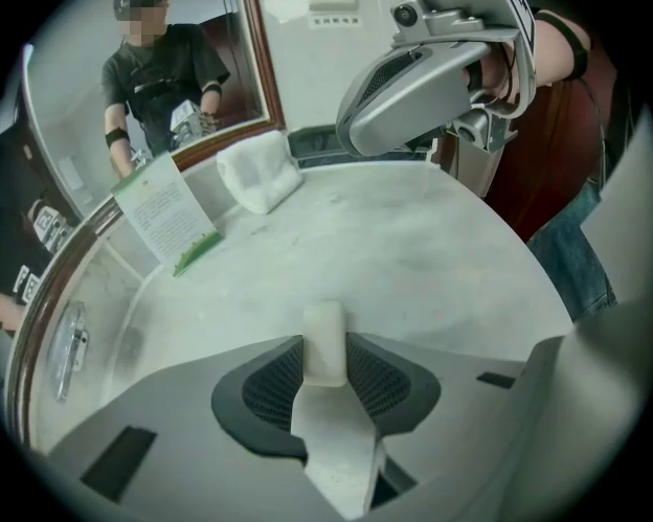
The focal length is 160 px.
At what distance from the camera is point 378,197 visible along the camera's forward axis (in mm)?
239

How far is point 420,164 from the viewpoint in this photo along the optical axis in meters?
0.326

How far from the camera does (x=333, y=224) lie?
205 mm

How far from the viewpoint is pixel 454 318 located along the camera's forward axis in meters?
0.110

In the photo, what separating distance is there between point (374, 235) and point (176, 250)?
261 mm

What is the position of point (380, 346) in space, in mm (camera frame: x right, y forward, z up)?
(33, 87, -52)

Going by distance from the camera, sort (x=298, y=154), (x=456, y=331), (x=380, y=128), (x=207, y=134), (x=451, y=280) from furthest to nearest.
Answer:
(x=298, y=154) > (x=207, y=134) > (x=451, y=280) > (x=456, y=331) > (x=380, y=128)

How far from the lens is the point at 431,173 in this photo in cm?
29.2

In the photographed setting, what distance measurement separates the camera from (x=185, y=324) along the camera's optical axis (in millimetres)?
128

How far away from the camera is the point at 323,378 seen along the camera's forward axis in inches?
3.94

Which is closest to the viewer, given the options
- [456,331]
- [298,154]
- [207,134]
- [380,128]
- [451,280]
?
[380,128]

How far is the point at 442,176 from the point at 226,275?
1.456ft

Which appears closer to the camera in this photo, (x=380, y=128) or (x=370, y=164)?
(x=380, y=128)

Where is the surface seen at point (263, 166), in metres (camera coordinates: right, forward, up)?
(-0.105, 0.229, 0.157)

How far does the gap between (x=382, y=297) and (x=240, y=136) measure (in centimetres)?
31.3

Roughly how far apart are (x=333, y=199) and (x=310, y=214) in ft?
0.176

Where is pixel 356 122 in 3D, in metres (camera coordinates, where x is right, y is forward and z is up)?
(0.015, 0.061, 0.067)

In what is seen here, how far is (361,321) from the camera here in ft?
0.400

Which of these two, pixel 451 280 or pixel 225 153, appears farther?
pixel 225 153

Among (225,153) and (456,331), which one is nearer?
(456,331)

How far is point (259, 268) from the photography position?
170 millimetres

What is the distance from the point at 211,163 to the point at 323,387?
0.310 m

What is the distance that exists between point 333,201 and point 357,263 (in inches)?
5.08
